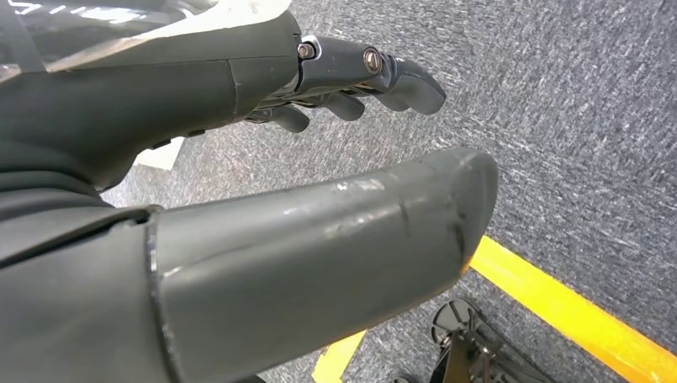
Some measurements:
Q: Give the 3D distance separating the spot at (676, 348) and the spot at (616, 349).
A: About 5.4 centimeters.
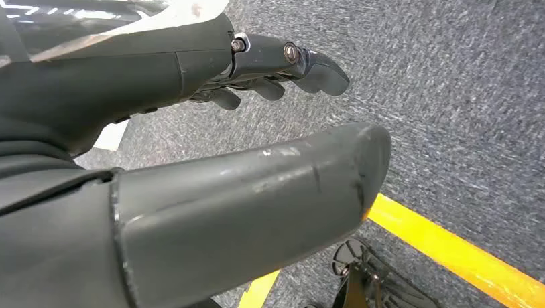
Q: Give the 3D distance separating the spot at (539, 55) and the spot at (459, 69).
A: About 10.4 centimeters.
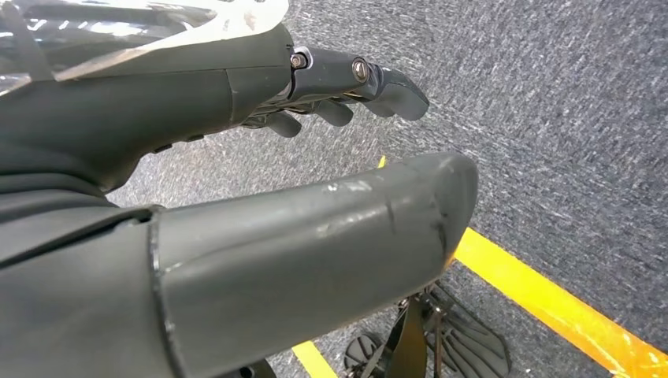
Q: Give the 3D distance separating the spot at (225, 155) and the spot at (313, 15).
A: About 42.1 centimeters.
